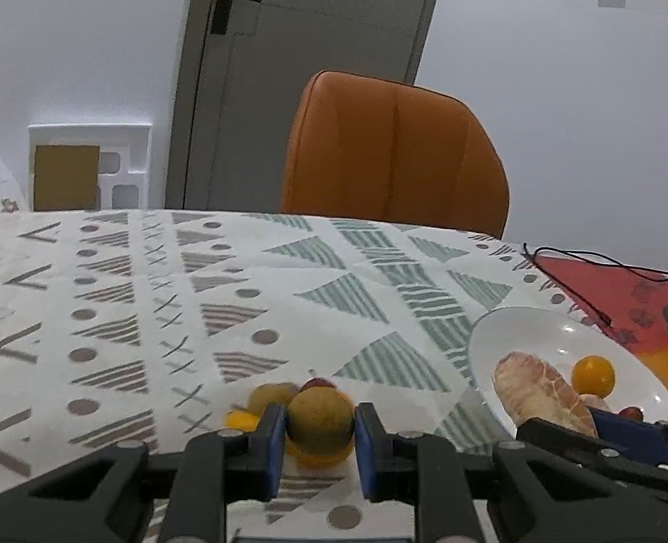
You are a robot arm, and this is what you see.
The distance between the lens and point (225, 224) is 0.47 m.
The distance between the lens and point (32, 82) is 1.25 m.
The distance between the lens and point (17, 158) is 1.35 m.
